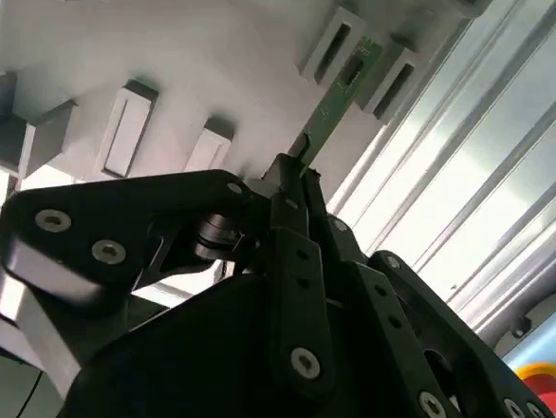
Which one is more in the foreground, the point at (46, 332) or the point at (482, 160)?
the point at (46, 332)

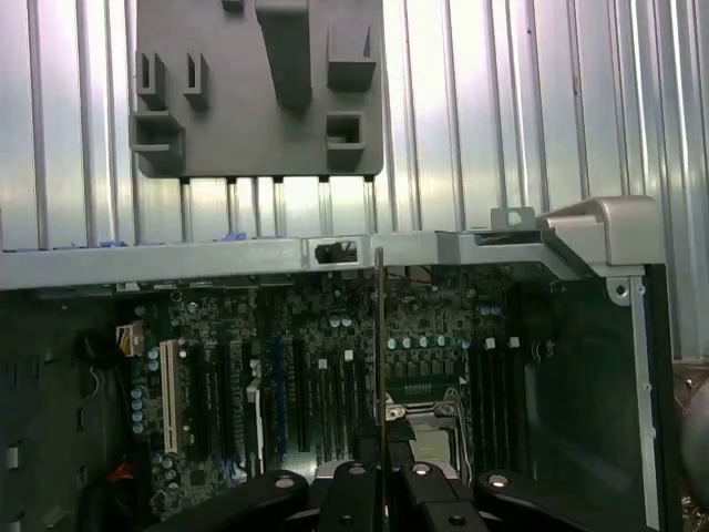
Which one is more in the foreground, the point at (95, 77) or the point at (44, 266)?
the point at (44, 266)

